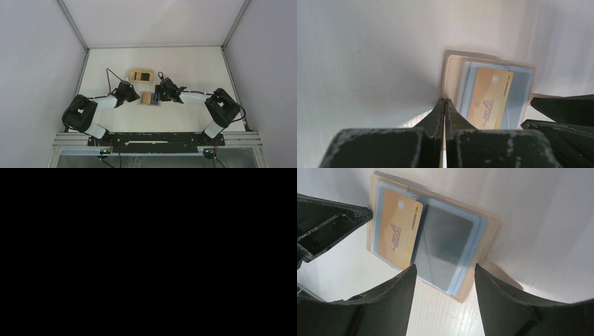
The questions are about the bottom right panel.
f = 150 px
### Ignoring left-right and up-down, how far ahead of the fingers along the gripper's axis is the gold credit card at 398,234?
The gold credit card at 398,234: 0.046 m.

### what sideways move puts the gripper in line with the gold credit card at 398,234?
It's 0.054 m left.

